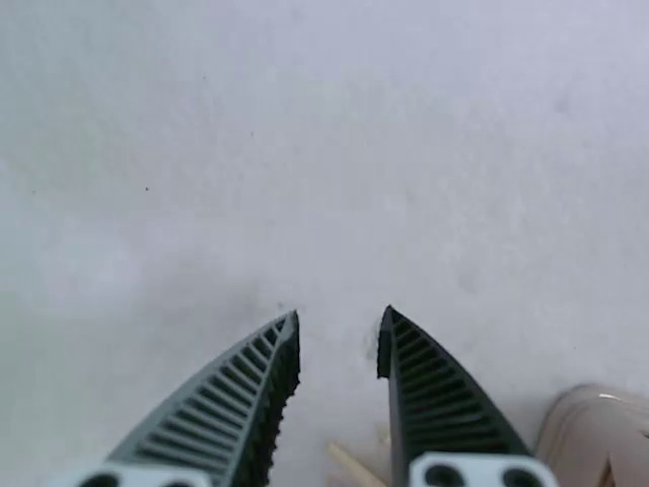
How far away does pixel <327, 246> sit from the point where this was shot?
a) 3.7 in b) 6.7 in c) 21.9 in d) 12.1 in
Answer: b
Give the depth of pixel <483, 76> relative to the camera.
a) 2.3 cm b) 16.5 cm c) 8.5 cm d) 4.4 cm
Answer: b
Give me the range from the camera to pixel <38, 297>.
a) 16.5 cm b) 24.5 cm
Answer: a
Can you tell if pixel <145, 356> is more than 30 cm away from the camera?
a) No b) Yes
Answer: a
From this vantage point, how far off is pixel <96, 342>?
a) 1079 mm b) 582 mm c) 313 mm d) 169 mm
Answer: d
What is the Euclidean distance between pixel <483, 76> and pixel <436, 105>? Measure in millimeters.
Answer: 19 mm
